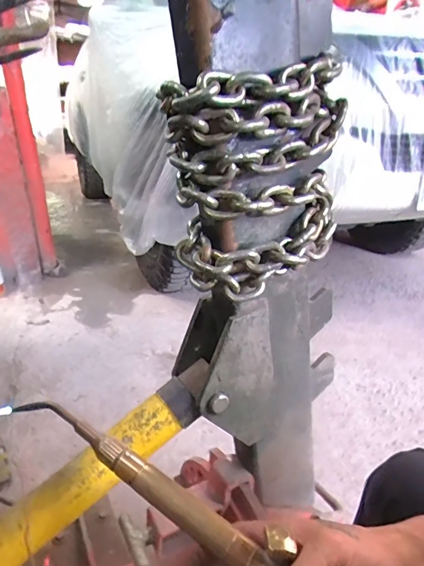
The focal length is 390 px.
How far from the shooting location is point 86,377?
51.82 inches

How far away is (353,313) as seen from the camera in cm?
175.5

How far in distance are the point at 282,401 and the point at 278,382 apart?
0.037 metres

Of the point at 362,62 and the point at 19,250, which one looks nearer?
the point at 362,62

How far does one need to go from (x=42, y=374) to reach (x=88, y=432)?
1.031 metres

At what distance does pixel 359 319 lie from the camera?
1.697 metres

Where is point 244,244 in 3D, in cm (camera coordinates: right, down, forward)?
(3.6, -4.2, 42.2)

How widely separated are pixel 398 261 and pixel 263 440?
80.66 inches

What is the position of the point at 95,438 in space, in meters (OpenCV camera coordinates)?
(-0.120, 0.159, 0.395)

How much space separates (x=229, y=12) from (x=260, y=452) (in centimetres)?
52.2

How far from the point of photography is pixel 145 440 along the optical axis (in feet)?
1.461

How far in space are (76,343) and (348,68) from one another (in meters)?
1.357

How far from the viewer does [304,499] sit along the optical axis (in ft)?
2.121

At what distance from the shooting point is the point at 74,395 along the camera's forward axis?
123.0cm

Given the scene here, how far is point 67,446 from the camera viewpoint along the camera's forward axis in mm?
1036

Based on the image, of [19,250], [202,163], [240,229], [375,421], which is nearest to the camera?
[202,163]

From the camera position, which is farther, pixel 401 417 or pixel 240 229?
pixel 401 417

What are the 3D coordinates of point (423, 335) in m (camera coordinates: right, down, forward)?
(0.863, 0.213, 1.573)

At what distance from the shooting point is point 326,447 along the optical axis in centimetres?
108.4

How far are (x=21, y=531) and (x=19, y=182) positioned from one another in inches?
69.00

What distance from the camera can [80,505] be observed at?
16.53 inches

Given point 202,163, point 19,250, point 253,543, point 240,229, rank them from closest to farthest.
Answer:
point 253,543 < point 202,163 < point 240,229 < point 19,250

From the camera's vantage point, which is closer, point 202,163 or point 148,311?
point 202,163
